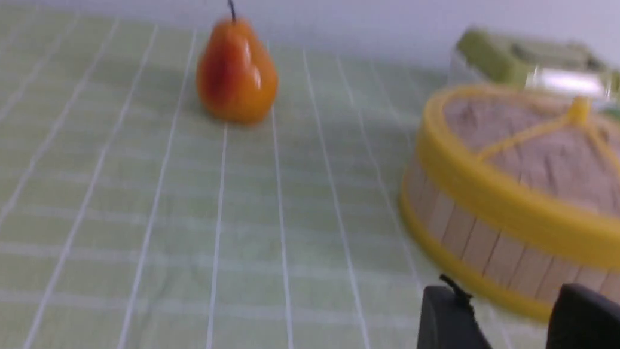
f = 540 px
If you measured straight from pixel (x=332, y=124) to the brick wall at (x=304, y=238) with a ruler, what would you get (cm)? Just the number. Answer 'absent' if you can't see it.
absent
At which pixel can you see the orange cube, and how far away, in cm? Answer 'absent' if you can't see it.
absent
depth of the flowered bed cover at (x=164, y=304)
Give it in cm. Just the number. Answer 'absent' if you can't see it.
absent
